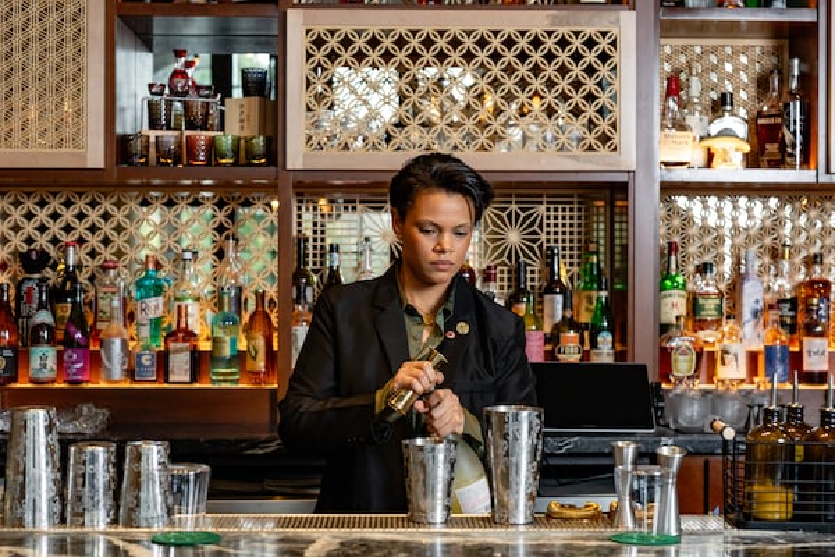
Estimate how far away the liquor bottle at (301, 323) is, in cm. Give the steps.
Edge pixels: (301, 278), (295, 365)
True span ≈ 25.1 cm
Span in the image = sqrt((301 - 295)^2 + (365 - 278)^2) = 87 px
Focal length ≈ 1300 px
Distance = focal length * true span / span in the image = 1300 * 25.1 / 87 = 375.1 cm
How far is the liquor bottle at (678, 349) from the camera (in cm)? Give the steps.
Edge pixels: (680, 314), (680, 383)
True span ≈ 20.0 cm
Span in the image = 383 - 314 = 69 px
Distance = focal length * true span / span in the image = 1300 * 20.0 / 69 = 376.8 cm
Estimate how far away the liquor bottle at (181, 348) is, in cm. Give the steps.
Edge pixels: (181, 303), (181, 383)
True span ≈ 23.4 cm
Span in the image = 383 - 303 = 80 px
Distance = focal length * true span / span in the image = 1300 * 23.4 / 80 = 380.2 cm
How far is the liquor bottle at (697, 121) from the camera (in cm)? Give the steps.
Edge pixels: (691, 63), (705, 167)
True span ≈ 31.0 cm
Span in the image = sqrt((705 - 691)^2 + (167 - 63)^2) = 105 px
Distance = focal length * true span / span in the image = 1300 * 31.0 / 105 = 383.8 cm
